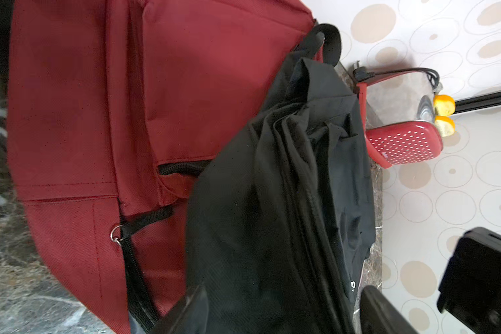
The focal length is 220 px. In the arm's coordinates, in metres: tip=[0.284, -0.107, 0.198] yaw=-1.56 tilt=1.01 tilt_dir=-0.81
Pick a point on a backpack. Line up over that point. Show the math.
Backpack: pixel (148, 58)
Where the gripper would land: (146, 249)
Offset right in the image ≈ -0.018 m
Offset up in the image ≈ 0.154 m
Image right, in the arm's axes = (cos(yaw), sin(yaw)) = (cos(-1.56), sin(-1.56)) = (0.011, -1.000)
Image up, in the arm's axes = (-sin(yaw), cos(yaw)) = (1.000, 0.011)
Move = offset right × image right + offset up × image up = -0.018 × (0.011, -1.000) + 0.154 × (1.000, 0.011) = (0.154, 0.020) m
New position = tip + move = (0.284, -0.107) + (0.154, 0.020) = (0.438, -0.087) m
Distance to move = √(0.154² + 0.020²) = 0.155 m
Lined up already (within 0.02 m)? 0.155 ≥ 0.02, so no
